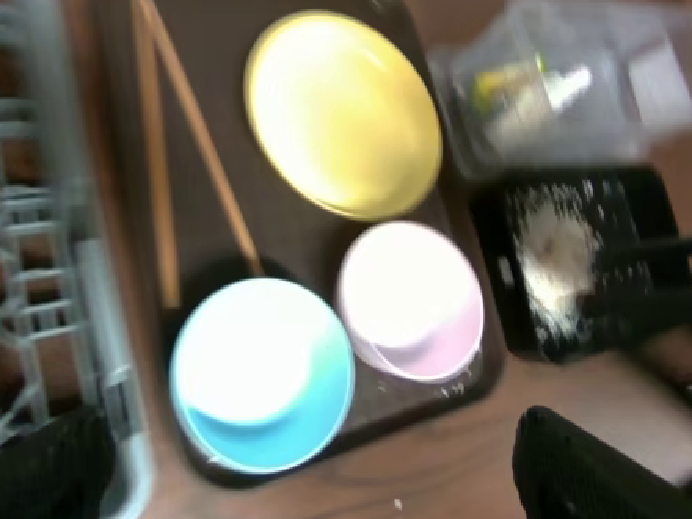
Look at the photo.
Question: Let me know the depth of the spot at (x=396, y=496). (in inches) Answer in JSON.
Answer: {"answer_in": 15.7}

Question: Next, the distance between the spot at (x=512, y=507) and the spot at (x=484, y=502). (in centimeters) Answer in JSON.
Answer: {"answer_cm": 3.2}

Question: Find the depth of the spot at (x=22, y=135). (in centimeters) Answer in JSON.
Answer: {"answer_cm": 30.5}

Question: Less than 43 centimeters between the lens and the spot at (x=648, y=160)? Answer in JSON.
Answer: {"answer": false}

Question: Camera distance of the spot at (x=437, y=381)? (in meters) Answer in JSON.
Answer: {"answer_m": 0.438}

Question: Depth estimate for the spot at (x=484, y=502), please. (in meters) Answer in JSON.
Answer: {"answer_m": 0.440}

